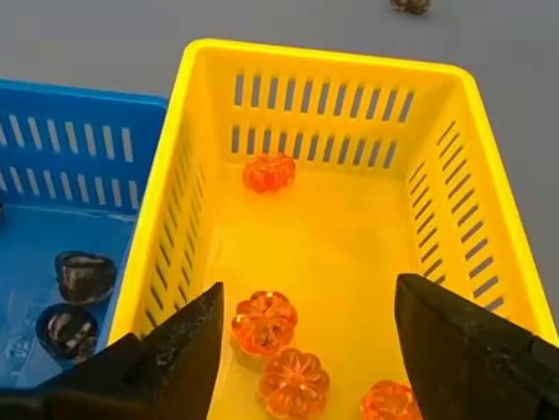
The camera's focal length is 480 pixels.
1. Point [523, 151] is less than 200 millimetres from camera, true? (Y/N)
N
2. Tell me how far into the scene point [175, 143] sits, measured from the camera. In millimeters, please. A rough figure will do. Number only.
153
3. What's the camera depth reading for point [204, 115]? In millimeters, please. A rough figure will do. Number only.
191
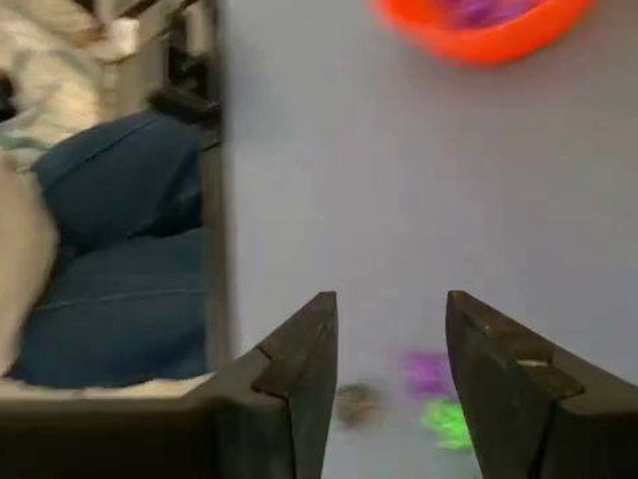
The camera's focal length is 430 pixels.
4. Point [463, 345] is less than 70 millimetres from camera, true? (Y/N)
N
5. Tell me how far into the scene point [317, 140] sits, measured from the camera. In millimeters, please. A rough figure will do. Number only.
276
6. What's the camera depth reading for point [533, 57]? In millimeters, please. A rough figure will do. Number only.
203
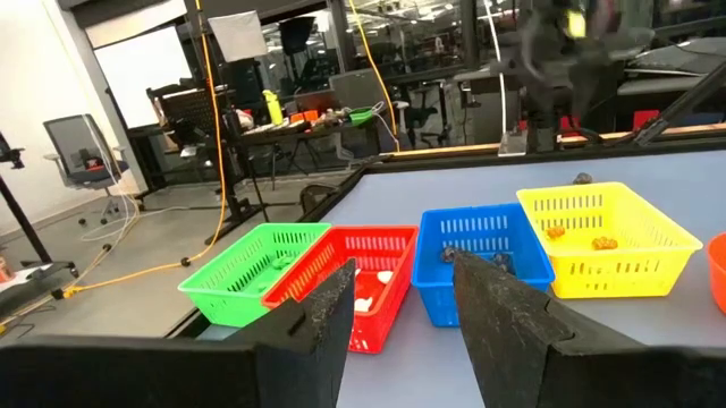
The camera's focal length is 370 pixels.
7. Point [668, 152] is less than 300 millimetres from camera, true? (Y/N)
N
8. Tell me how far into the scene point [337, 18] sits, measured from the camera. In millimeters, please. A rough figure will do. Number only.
3245
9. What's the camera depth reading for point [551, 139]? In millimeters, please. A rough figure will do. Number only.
673
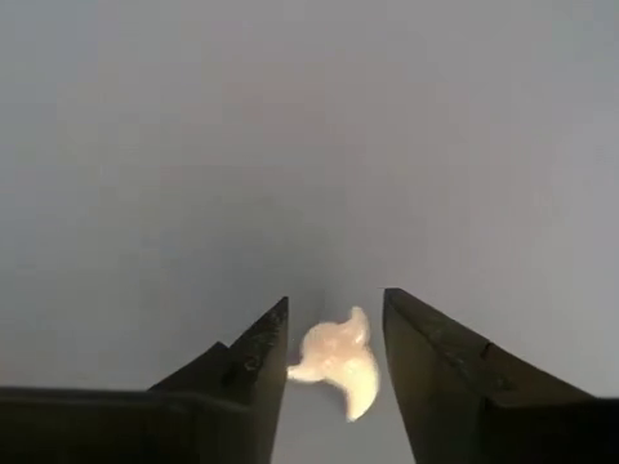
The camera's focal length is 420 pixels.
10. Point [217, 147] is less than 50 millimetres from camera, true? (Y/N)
N
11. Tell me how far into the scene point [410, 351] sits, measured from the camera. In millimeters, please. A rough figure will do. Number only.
84
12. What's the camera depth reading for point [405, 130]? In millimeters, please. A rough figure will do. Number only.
132
